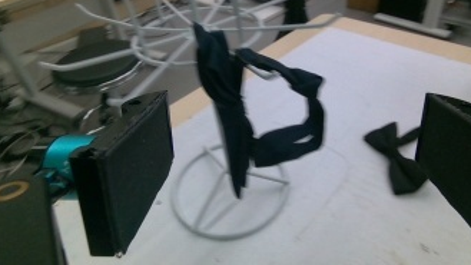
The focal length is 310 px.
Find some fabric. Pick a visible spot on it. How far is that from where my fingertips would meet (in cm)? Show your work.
Where the fingertips would meet: at (290, 113), depth ≈ 11.4 cm
Fabric: at (282, 145), depth ≈ 21.9 cm
Forward = object depth - fingertip depth = 21.9 - 11.4 = 10.5 cm
Right of the fingertips ≈ 0.4 cm
Down from the fingertips ≈ 2.9 cm
Total distance = √(forward² + right² + down²) = √(10.5² + 0.4² + 2.9²) = 10.9 cm
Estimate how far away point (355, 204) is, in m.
0.339
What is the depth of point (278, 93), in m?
0.512
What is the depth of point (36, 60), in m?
2.057
